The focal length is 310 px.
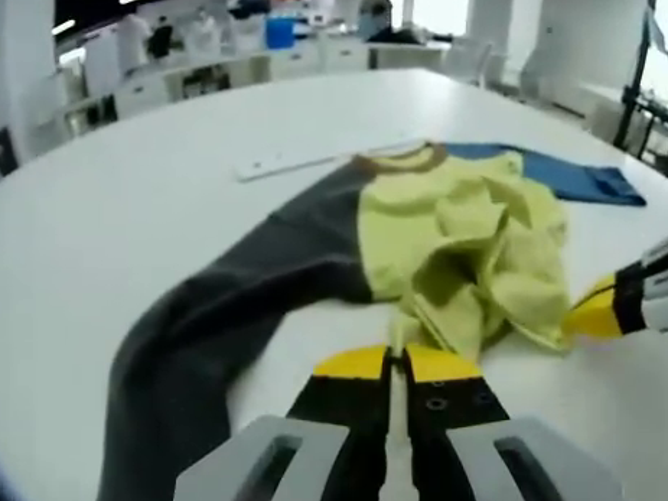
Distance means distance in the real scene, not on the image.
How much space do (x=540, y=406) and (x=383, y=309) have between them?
0.126 m

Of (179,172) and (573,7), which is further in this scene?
(573,7)

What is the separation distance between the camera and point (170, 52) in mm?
3576

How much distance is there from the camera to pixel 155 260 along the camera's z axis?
259 mm

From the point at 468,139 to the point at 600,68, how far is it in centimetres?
455.3

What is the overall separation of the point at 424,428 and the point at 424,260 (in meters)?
0.098

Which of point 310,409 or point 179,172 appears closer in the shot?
point 310,409

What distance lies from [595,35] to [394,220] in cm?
494.9

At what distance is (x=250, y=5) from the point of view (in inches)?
161.50

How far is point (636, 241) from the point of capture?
0.228 m

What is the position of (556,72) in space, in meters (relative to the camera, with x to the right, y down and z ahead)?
(3.232, -2.647, 3.118)

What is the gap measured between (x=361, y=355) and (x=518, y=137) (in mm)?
524

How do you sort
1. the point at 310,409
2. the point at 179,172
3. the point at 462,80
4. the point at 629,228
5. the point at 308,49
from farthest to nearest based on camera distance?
the point at 462,80 > the point at 308,49 > the point at 179,172 > the point at 629,228 > the point at 310,409

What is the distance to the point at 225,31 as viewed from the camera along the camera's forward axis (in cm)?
173.8

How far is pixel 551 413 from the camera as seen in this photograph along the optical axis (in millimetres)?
133

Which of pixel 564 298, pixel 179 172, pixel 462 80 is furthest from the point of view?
pixel 462 80

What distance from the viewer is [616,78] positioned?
2.295m

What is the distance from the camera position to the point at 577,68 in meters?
2.772

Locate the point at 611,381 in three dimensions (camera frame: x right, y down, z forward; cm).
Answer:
(18.2, 10.1, 13.3)

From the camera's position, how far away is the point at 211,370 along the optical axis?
17.3 cm

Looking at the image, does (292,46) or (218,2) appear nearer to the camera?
(292,46)

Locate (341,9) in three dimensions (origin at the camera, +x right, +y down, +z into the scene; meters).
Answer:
(-0.106, -4.802, 4.821)

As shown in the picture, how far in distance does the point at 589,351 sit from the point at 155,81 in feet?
7.474
